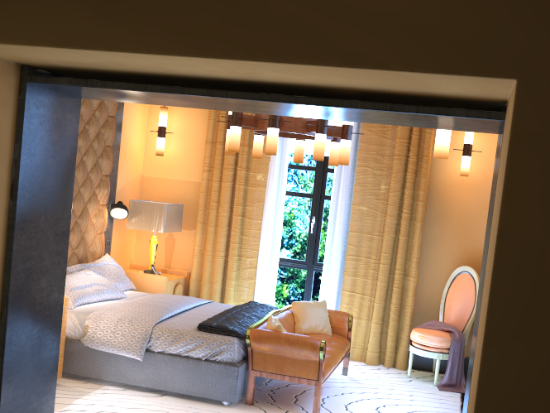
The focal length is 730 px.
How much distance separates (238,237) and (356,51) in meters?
5.07

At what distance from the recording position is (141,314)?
5.94m

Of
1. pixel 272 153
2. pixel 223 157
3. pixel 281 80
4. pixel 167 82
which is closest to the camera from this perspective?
pixel 281 80

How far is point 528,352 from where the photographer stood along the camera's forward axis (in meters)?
2.77

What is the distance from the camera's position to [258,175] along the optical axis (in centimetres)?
786

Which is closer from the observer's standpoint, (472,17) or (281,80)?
(472,17)

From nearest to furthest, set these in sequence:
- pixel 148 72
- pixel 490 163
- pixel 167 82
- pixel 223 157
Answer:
pixel 148 72
pixel 167 82
pixel 490 163
pixel 223 157

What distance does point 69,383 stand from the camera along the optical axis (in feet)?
18.8

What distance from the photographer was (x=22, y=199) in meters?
3.99

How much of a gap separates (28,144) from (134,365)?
2.33m

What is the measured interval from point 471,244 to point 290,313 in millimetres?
2086

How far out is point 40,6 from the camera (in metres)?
3.29

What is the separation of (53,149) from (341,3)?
2054 millimetres

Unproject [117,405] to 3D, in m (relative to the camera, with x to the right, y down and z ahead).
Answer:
(-1.15, 1.45, 5.30)

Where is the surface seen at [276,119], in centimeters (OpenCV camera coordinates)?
(1, -64, 550)

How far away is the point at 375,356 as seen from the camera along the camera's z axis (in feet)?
24.5

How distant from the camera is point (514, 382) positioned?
2.78m

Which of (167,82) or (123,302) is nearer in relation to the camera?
(167,82)

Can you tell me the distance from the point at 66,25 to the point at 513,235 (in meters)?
2.08

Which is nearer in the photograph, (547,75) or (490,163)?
(547,75)

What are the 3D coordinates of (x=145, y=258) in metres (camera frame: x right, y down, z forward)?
(-1.47, 0.59, 8.34)

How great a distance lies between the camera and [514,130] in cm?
279

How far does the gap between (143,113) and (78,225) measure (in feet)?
6.03
